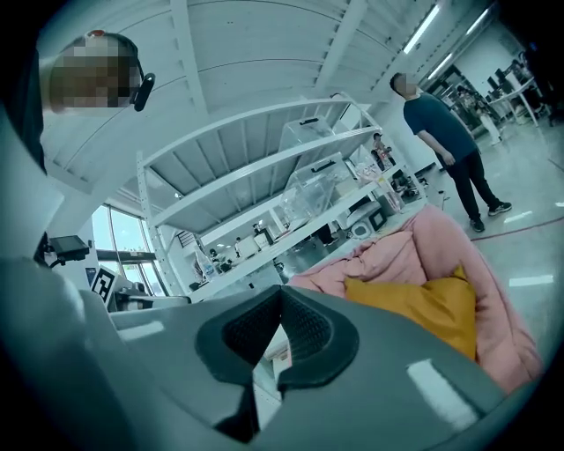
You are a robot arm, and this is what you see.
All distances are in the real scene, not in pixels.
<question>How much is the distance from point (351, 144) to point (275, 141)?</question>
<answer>It's about 75.1 cm.</answer>
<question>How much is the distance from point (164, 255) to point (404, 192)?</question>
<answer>It's about 382.1 cm.</answer>
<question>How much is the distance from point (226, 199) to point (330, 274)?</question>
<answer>It's about 77.6 cm.</answer>
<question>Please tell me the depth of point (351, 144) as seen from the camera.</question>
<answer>112.0 cm or so.</answer>
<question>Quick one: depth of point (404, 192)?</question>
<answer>Estimated at 230.8 cm.</answer>
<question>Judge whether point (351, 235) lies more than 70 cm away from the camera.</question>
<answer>Yes</answer>
